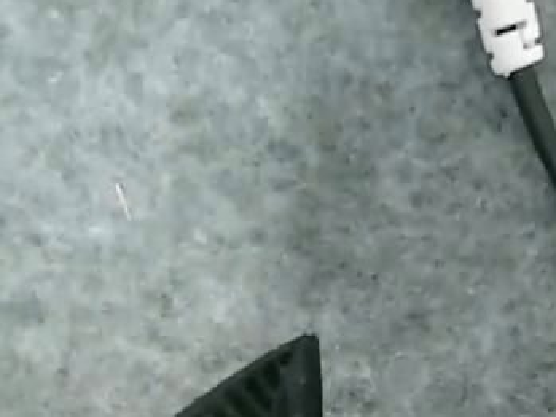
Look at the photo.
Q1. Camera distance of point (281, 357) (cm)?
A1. 12 centimetres.

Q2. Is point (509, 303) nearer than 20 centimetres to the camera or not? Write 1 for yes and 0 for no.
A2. 1

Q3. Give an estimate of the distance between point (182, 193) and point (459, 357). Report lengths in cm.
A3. The distance is about 6 centimetres.

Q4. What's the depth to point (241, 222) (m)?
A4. Close to 0.14 metres.

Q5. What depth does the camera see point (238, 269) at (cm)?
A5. I'd estimate 14 centimetres.

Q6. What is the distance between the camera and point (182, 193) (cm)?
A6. I'd estimate 14 centimetres.

